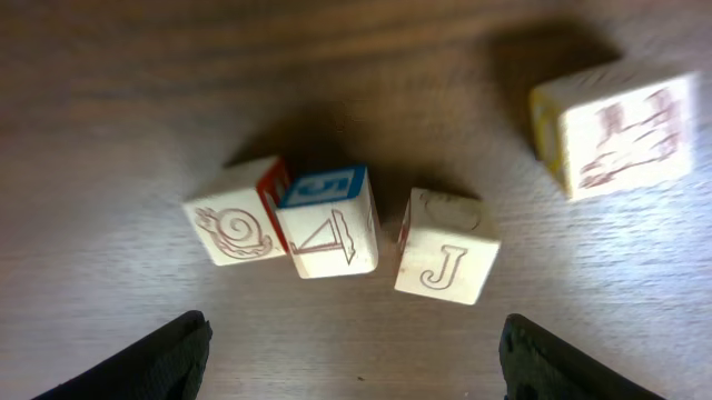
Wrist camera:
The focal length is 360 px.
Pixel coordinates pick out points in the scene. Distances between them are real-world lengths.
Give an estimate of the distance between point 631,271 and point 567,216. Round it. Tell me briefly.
They're about 4 centimeters apart.
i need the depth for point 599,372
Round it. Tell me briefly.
That's 6 centimeters.
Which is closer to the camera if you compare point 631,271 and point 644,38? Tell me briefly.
Point 644,38 sits closer.
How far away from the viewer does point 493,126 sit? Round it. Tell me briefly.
The camera is 13 centimeters from point 493,126.
